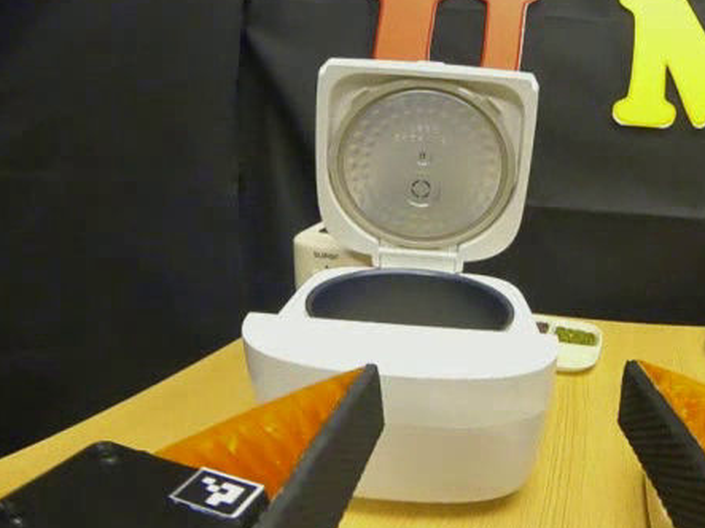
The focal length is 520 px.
What is the Euclidean distance between point (x=126, y=353) and point (x=412, y=420) (metres)? Digits only. 0.702
Point (x=126, y=353) is how far from the camera (metres)? Digits only. 0.851
Point (x=288, y=295) — depth (metres)? Digits only. 1.007
distance camera point (x=400, y=226)
Measure in metres. Digits only. 0.547
